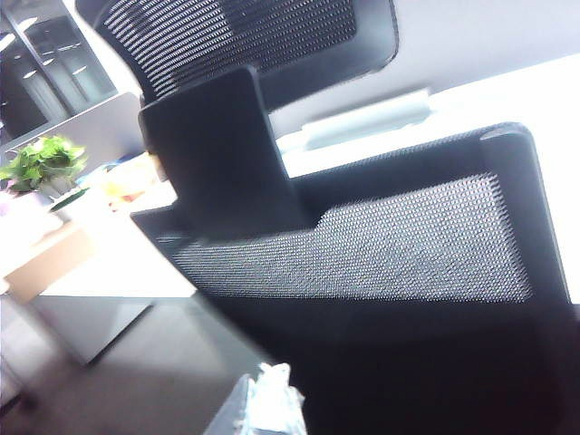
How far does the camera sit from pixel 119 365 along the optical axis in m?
1.954

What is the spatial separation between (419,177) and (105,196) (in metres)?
1.401

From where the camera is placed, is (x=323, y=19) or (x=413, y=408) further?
(x=413, y=408)

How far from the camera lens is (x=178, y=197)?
0.381 meters

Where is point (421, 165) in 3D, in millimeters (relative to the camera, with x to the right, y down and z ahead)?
(93, -37, 303)

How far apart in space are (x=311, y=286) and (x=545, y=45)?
33.48 inches

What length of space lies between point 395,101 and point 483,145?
2.797ft

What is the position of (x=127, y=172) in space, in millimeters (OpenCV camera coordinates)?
(-619, -161, 1526)

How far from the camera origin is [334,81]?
325 millimetres

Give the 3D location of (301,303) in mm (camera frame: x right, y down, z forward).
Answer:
(8, 107, 505)

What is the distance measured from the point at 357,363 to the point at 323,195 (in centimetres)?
32.0

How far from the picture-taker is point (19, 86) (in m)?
3.477

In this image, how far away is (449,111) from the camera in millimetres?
997

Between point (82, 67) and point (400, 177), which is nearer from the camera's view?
point (400, 177)

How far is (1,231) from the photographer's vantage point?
1.303m

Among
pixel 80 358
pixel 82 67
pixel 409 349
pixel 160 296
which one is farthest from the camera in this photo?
pixel 82 67

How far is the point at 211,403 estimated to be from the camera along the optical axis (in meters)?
1.525

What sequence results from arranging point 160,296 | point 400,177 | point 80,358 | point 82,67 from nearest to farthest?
point 400,177
point 160,296
point 80,358
point 82,67

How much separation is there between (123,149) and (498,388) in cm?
177.5

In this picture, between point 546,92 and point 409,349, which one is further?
point 546,92

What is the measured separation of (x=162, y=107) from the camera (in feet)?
1.129

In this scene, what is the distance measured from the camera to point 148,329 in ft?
6.970

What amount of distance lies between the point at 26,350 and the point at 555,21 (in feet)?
9.669
